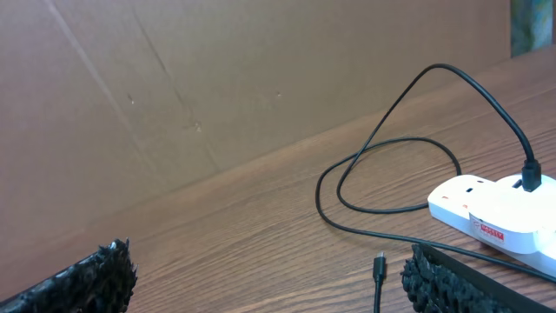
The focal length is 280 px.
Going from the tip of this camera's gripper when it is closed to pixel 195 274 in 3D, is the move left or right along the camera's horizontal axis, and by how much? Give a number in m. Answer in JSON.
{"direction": "left", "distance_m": 0.112}

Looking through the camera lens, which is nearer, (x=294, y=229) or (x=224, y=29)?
(x=294, y=229)

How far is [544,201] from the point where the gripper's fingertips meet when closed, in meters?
0.24

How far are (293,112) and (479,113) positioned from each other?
1.103ft

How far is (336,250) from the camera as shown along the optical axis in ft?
1.07

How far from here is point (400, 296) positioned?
254 mm

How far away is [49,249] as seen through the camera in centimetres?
67.5

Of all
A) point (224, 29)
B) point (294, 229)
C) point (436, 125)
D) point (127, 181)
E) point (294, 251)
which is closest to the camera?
point (294, 251)

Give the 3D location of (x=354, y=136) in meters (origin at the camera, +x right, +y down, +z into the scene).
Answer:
(0.155, -0.038, 0.557)

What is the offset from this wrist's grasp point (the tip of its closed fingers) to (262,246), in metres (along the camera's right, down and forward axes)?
(-0.017, 0.090, 0.290)

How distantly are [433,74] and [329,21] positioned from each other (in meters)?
0.25

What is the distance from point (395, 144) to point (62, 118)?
685 millimetres

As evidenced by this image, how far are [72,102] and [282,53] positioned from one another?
0.46 metres

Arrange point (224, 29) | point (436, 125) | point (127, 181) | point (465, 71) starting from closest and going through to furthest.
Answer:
point (436, 125), point (224, 29), point (465, 71), point (127, 181)

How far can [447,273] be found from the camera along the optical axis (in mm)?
76

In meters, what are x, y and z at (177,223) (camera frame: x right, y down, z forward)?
(-0.187, 0.130, 0.538)

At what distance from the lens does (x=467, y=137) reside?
0.41 metres

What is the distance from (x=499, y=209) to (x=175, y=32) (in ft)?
1.88

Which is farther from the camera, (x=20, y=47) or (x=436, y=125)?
(x=20, y=47)

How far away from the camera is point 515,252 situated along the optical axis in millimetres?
226

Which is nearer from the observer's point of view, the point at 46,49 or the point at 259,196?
the point at 259,196

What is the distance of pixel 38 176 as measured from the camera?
0.66 metres

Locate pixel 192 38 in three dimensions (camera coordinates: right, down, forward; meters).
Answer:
(-0.164, -0.230, 0.554)

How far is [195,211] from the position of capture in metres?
0.55

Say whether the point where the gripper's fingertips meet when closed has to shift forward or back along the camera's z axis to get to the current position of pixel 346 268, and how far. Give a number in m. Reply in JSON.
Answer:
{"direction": "forward", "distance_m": 0.207}

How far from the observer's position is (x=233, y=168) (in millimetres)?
662

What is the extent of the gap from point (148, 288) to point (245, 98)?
0.39 meters
